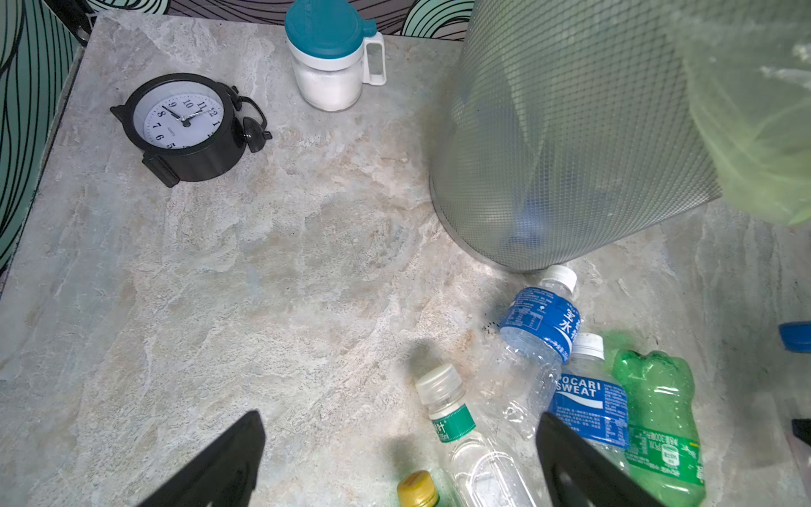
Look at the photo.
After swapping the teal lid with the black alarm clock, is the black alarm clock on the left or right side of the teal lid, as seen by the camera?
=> right
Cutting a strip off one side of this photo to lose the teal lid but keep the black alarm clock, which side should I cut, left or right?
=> right
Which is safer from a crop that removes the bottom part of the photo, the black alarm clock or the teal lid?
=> the teal lid
